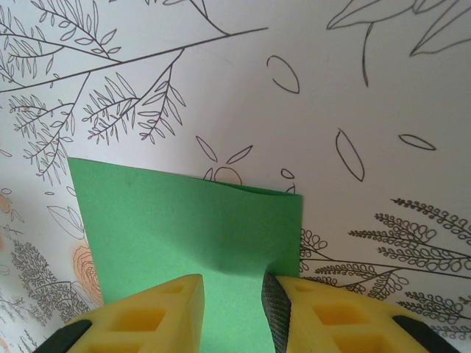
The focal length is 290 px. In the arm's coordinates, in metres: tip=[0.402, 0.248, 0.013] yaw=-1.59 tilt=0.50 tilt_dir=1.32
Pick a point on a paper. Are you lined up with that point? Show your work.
Paper: at (184, 220)
Spot straight below the gripper: (244, 281)
Gap right in the image ≈ -0.021 m
Gap up in the image ≈ 0.018 m
Image right, in the arm's axes = (cos(yaw), sin(yaw)) = (cos(-1.59), sin(-1.59)) = (-0.019, -1.000)
Image up, in the arm's axes = (-sin(yaw), cos(yaw)) = (1.000, -0.019)
Move = gap right × image right + gap up × image up = -0.021 × (-0.019, -1.000) + 0.018 × (1.000, -0.019) = (0.018, 0.021) m
Target = tip + move = (0.402, 0.248) + (0.018, 0.021) = (0.420, 0.269) m
Length of the move = √(0.018² + 0.021²) = 0.028 m
Lined up (within 0.02 m)? 0.028 ≥ 0.02, so no
